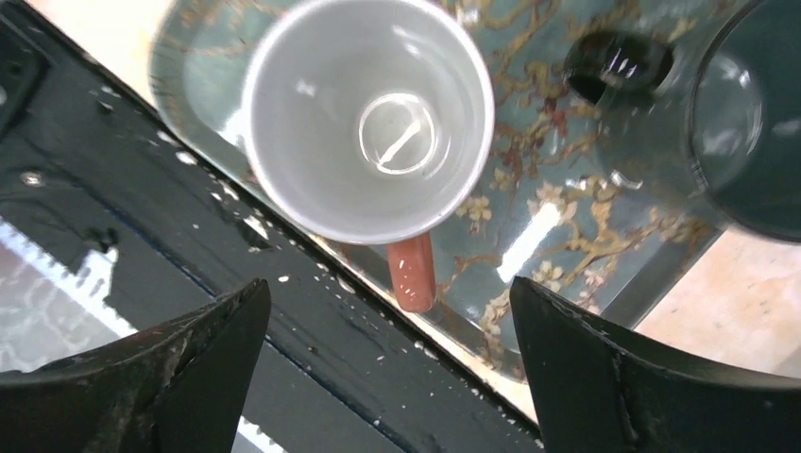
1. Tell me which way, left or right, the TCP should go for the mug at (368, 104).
Left
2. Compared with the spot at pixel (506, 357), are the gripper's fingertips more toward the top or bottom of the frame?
Top
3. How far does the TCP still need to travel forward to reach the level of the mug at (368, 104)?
4.6 in
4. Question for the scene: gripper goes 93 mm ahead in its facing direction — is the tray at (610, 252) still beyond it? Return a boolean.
False
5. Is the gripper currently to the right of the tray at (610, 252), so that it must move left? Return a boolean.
False
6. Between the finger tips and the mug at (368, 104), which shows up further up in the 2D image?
The mug at (368, 104)
